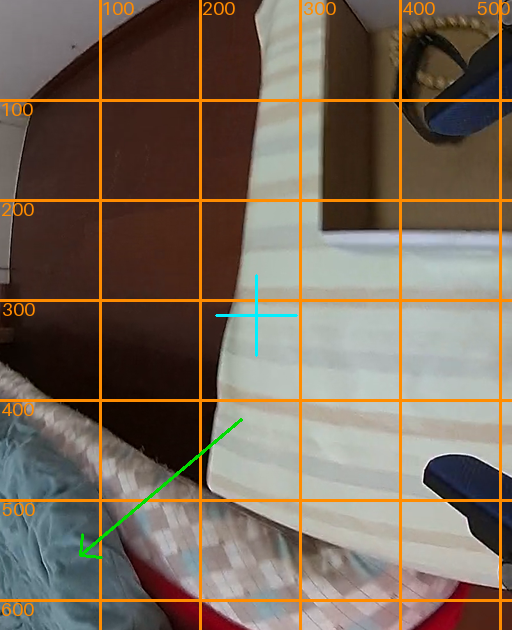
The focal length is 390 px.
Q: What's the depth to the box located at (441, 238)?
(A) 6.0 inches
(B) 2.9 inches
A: (A) 6.0 inches
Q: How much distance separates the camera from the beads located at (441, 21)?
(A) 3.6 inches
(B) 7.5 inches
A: (B) 7.5 inches
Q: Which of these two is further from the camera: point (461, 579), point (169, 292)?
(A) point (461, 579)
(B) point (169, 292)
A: (B) point (169, 292)
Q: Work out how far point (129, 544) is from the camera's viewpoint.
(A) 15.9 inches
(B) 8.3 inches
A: (A) 15.9 inches
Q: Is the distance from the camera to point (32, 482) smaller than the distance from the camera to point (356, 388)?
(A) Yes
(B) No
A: (B) No
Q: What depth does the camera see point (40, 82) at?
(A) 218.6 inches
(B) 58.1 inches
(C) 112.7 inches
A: (B) 58.1 inches
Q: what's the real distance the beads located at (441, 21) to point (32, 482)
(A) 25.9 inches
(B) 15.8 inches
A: (A) 25.9 inches
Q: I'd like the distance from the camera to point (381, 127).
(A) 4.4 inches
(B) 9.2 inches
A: (B) 9.2 inches
